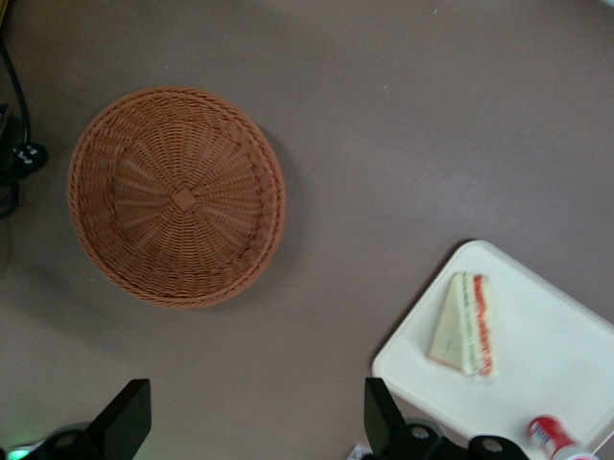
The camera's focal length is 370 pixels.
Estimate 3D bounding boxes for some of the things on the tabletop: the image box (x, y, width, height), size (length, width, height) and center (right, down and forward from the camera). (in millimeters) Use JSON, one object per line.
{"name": "brown wicker basket", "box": [68, 87, 218, 222], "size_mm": [281, 281, 56], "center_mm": [-174, -41, 513]}

